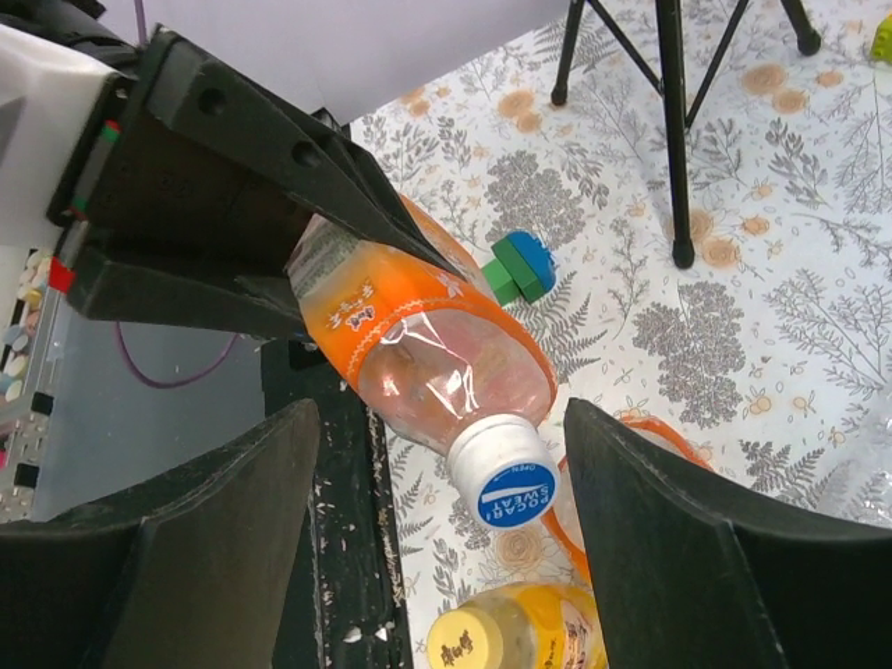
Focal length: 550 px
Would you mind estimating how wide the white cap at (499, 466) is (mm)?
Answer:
About 28 mm
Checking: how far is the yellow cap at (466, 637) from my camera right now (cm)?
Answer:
About 23.0 cm
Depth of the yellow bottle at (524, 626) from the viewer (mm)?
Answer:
About 257 mm
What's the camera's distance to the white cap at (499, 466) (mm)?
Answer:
About 153 mm
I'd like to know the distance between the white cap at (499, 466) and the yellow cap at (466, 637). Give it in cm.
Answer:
About 11.9 cm
